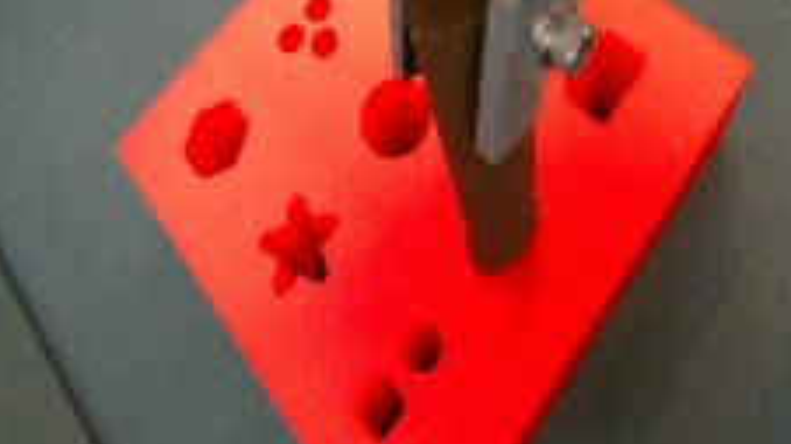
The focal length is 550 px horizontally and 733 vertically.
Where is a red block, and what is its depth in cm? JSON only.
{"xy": [330, 253], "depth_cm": 25.0}
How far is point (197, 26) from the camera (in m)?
0.379
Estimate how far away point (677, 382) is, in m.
0.255
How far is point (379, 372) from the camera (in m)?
0.229
